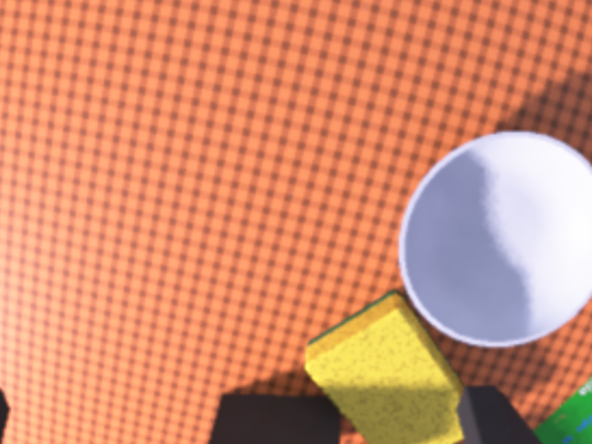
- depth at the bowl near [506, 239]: 0.365m
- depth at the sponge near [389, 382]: 0.371m
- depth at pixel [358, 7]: 0.331m
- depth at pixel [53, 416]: 0.431m
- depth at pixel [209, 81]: 0.347m
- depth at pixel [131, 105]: 0.353m
